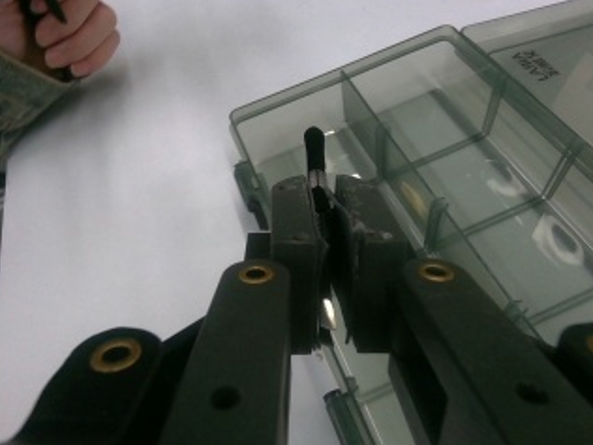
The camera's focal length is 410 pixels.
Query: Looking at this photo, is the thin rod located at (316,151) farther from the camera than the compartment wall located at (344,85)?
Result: Nope
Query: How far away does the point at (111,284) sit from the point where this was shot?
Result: Around 22.1 centimeters
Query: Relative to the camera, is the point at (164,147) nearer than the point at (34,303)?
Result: Nope
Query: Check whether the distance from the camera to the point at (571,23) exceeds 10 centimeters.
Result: Yep
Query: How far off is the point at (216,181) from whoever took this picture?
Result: Around 24.6 centimeters
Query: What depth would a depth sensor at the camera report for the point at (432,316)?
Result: Around 6.5 centimeters
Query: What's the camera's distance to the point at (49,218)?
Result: Around 25.5 centimeters
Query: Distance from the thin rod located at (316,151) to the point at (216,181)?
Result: Around 12.9 centimeters
